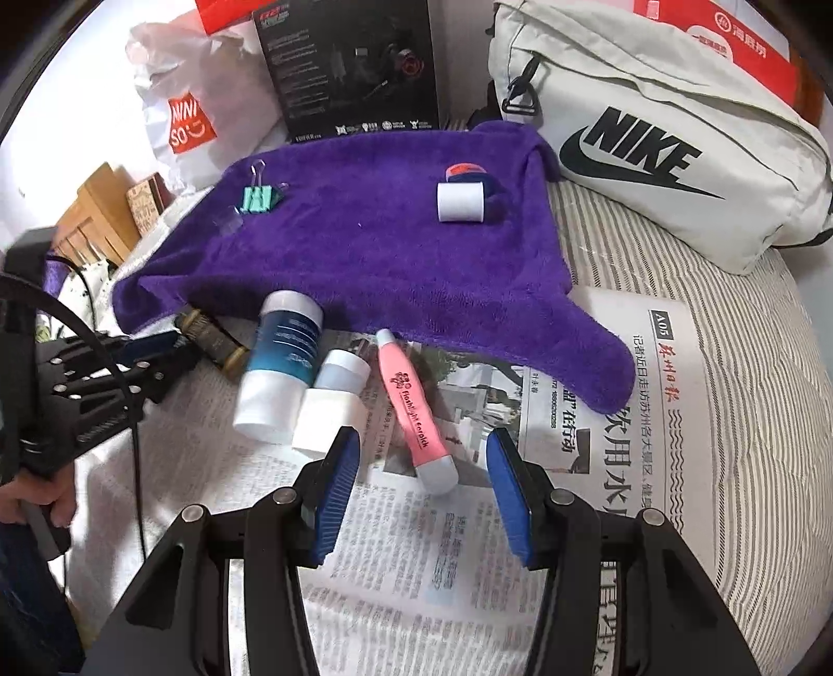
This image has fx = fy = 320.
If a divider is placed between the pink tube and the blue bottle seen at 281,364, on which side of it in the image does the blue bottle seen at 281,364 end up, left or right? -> left
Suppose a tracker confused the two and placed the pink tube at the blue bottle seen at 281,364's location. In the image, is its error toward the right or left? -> left
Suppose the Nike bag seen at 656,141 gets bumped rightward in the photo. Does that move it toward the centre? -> no
